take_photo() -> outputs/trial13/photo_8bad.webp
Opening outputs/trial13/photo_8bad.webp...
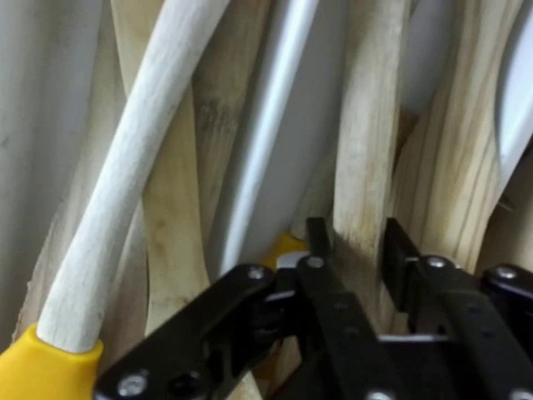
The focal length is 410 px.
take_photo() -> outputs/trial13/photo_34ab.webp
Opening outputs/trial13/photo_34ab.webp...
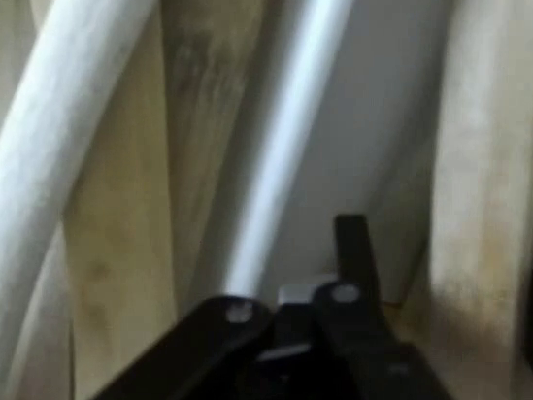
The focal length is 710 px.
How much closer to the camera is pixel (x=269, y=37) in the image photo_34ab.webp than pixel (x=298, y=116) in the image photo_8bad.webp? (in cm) 2.8
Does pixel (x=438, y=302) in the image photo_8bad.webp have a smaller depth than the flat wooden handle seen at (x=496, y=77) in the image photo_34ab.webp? yes
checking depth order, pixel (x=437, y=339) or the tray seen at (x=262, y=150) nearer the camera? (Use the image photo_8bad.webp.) pixel (x=437, y=339)
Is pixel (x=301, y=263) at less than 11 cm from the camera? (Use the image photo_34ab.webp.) no
